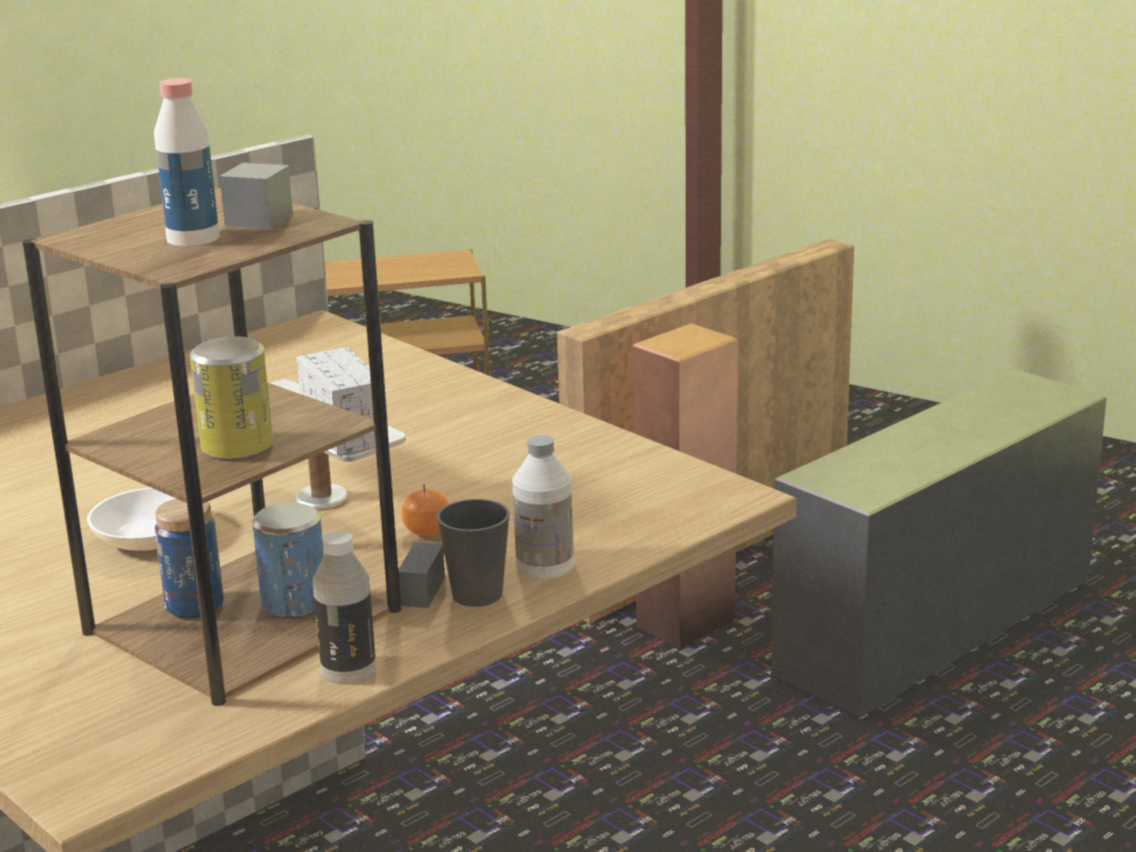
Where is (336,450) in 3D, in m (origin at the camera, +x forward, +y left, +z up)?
(2.117, 0.271, -0.028)

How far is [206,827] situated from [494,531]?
53.27 inches

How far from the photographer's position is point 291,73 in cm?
561.3

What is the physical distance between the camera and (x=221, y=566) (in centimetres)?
210.4

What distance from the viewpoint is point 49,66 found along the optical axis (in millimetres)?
6227

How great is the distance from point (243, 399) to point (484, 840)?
1.44 meters

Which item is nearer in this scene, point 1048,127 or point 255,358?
point 255,358

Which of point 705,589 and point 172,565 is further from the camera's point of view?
point 705,589

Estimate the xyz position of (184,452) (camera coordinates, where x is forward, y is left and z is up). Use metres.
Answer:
(1.724, 0.367, -0.026)

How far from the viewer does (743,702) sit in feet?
11.22

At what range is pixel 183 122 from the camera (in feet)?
5.68

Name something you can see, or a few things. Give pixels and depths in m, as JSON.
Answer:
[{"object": "block", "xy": [256, 195], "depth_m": 1.810}]

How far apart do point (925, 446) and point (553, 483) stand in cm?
158.1

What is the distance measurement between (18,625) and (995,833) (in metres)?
1.74

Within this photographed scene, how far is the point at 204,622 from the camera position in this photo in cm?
179.8

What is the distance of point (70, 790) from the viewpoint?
1.71 m

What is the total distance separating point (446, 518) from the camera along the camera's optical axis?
201.8 cm

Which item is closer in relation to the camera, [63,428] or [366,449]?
[63,428]
